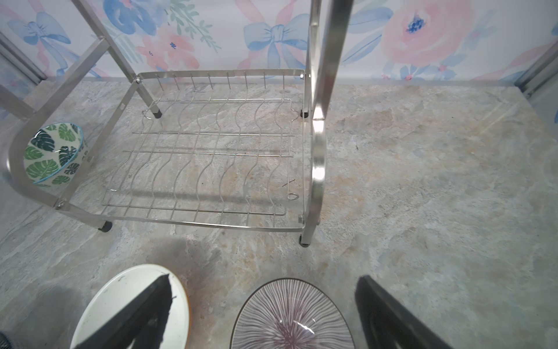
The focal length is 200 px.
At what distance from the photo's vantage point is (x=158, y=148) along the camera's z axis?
380 millimetres

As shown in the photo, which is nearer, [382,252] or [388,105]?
[382,252]

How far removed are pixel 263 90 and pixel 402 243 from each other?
0.365m

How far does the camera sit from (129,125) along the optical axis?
1.370 ft

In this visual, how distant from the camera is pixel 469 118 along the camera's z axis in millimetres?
349

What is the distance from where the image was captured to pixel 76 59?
51.3 cm

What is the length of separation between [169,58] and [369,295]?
0.572 meters

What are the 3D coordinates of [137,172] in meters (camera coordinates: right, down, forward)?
(-0.228, -0.004, 0.356)

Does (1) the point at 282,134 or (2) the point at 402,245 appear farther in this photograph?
(1) the point at 282,134

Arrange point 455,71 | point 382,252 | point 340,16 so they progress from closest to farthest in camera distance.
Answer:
point 340,16, point 382,252, point 455,71

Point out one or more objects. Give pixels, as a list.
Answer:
- purple-lined bowl [293, 317]

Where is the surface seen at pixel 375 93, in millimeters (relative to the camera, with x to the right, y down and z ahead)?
(229, -156, 399)

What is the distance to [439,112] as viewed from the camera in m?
0.360

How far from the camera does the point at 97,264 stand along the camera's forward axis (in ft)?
0.932

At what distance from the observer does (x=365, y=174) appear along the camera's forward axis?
1.031 feet

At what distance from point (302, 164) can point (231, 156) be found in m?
0.127

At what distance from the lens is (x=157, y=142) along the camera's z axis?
387 millimetres

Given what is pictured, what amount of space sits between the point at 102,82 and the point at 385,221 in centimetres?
69.3
